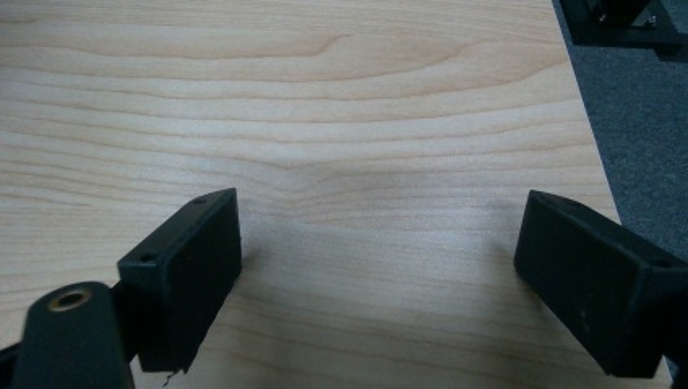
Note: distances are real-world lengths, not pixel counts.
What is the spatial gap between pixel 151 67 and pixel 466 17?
0.434 feet

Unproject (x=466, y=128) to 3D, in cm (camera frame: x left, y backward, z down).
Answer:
(-4.3, -12.4, -2.3)

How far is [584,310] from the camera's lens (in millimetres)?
69

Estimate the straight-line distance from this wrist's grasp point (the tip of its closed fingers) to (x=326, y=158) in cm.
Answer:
2.4

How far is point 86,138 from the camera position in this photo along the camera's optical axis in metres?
0.123

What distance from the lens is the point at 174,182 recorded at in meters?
0.115

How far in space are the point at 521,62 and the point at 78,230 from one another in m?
0.167

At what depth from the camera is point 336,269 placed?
0.331 feet

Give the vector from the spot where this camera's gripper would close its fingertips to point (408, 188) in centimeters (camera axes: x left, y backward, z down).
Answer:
(-1.2, 0.0, -0.8)

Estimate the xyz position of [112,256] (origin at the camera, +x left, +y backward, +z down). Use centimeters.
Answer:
(6.8, -10.3, 1.9)

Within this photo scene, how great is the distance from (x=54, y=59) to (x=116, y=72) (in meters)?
0.029

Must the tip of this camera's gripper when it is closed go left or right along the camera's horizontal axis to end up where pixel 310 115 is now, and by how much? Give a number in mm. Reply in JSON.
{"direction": "left", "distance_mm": 21}

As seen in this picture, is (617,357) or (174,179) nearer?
(617,357)

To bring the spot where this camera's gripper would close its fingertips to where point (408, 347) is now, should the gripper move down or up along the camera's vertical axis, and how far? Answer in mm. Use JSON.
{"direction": "down", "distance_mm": 33}

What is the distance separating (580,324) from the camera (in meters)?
0.070

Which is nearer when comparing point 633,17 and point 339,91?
point 339,91

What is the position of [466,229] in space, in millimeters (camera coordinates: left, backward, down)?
(-37, -106, 11)

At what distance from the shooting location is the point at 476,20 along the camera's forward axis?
0.492 feet

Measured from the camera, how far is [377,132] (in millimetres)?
123

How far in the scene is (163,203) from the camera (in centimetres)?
11.1

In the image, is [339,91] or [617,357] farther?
[339,91]

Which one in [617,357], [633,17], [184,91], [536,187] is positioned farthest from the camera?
[633,17]

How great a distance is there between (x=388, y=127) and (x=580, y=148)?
0.065 m

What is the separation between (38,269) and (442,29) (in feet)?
0.542

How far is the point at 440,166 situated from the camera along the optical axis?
4.59 inches

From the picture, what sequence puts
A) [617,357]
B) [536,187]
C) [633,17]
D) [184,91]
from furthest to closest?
[633,17]
[184,91]
[536,187]
[617,357]

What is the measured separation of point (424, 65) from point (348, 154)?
0.051 meters
